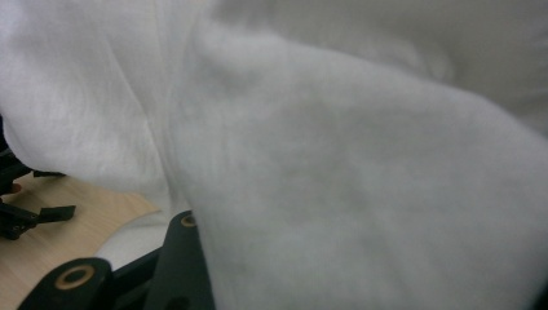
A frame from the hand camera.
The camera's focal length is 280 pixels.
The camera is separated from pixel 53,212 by 377 millimetres.
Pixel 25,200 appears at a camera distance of 420 millimetres.
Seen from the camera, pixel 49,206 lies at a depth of 414 millimetres.
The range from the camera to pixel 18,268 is 365 millimetres.
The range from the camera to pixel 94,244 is 378 millimetres.
